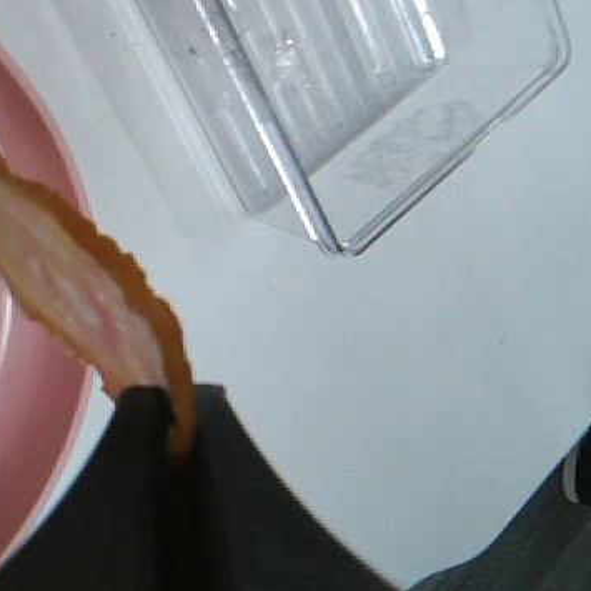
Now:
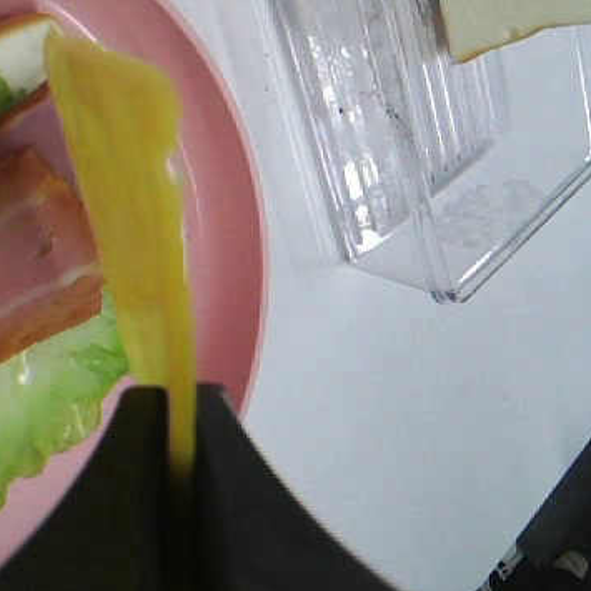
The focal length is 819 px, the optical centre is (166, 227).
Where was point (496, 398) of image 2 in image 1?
[484, 344]
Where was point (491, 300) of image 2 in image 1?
[464, 236]
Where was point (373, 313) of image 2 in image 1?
[297, 268]
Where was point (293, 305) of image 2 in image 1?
[185, 270]
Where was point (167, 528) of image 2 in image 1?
on the gripper
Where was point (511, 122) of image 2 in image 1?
[466, 30]
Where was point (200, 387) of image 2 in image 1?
on the gripper
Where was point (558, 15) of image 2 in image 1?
out of view
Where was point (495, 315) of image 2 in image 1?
[471, 252]
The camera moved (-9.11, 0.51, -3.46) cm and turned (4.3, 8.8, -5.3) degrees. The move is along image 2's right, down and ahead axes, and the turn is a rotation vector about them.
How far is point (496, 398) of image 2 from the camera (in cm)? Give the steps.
Match in image 1: (484, 344)
Lens distortion: small
Without the rotation = (484, 344) rotated by (-4.3, -8.8, 5.3) degrees = (336, 423)
Parallax in x = 336 - 496 = -160 px
Pixels from centre = 336 - 166 = 170 px
Depth = (focal length * move right - pixels from centre * move ahead) / parallax = (819 * (-9.11) - 170 * (-3.46)) / (-160) = (-7461.09 - (-588.2)) / (-160) = -6872.89 / (-160) = 43.0 cm
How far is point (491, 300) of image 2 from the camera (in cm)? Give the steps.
Match in image 1: (464, 236)
Lens distortion: small
Without the rotation = (464, 236) rotated by (-4.3, -8.8, 5.3) degrees = (324, 317)
Parallax in x = 324 - 491 = -167 px
Pixels from centre = 324 - 166 = 158 px
Depth = (focal length * move right - pixels from centre * move ahead) / parallax = (819 * (-9.11) - 158 * (-3.46)) / (-167) = (-7461.09 - (-546.68)) / (-167) = -6914.41 / (-167) = 41.4 cm
